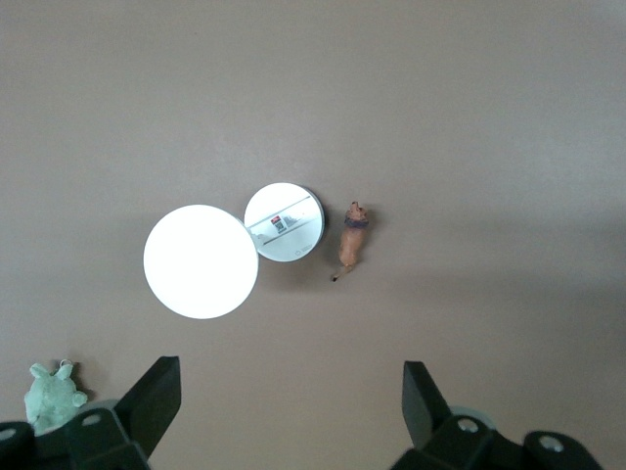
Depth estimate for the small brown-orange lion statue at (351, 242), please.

0.531 m

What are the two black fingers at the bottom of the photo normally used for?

They are normally used for grasping and holding objects.

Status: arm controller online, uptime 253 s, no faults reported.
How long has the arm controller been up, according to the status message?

The arm controller has been up for 253 s.

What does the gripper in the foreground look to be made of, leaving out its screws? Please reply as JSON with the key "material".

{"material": "black plastic or coated metal"}

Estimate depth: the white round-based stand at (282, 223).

0.575 m

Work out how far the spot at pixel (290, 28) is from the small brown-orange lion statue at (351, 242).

0.330 m

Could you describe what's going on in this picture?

A plain beige-grey surface is seen from above, with a bright white disc joined to a smaller white round piece that carries a printed label. Beside it lies a small orange-brown animal figurine, and a pale green toy sits in the lower left. Two black gripper fingers reach in from the bottom edge.

